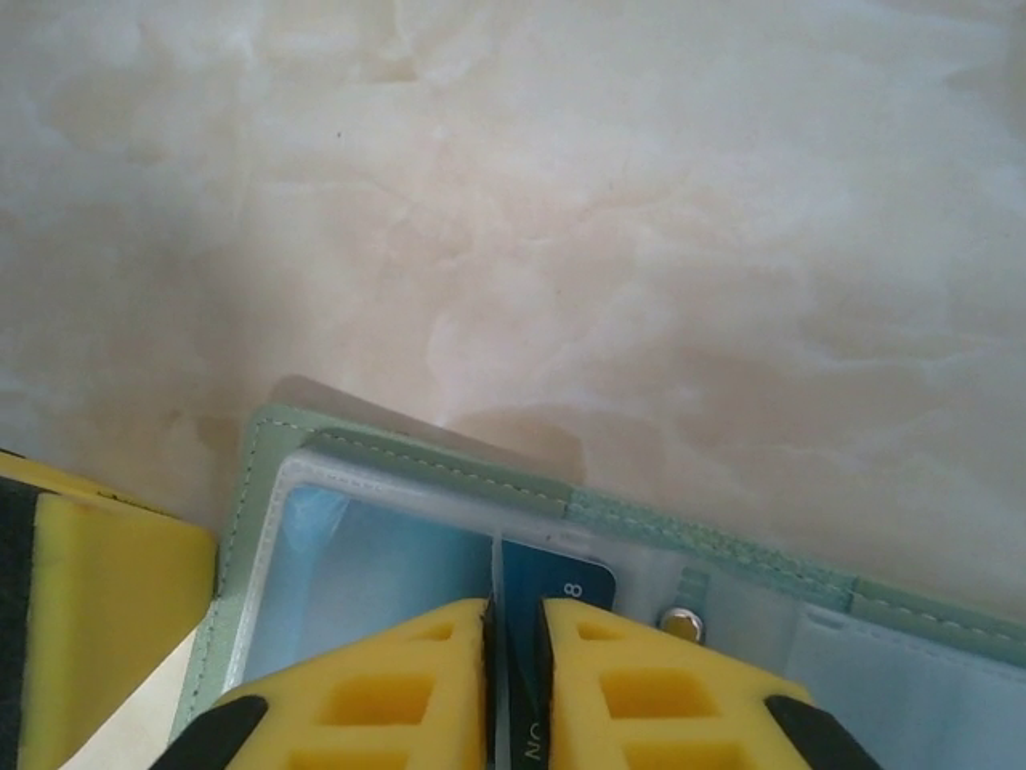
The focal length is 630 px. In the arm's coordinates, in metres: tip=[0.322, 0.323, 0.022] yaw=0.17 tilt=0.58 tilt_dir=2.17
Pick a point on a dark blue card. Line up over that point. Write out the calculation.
Dark blue card: pixel (561, 575)
Spot straight below the gripper: (520, 626)
Gap right in the picture ≈ 0.005 m
Gap up in the picture ≈ 0.007 m
Picture right, in the arm's axes = (cos(yaw), sin(yaw)) = (cos(0.17), sin(0.17)) = (0.986, 0.169)
Picture up, in the arm's axes = (-sin(yaw), cos(yaw)) = (-0.169, 0.986)
Move = gap right * picture right + gap up * picture up = 0.005 * (0.986, 0.169) + 0.007 * (-0.169, 0.986) = (0.004, 0.008) m
New position = tip + move = (0.322, 0.323) + (0.004, 0.008) = (0.326, 0.331) m
Distance to move = sqrt(0.004^2 + 0.008^2) = 0.009 m
Lined up to begin with (within 0.02 m)? 0.009 < 0.02, so yes
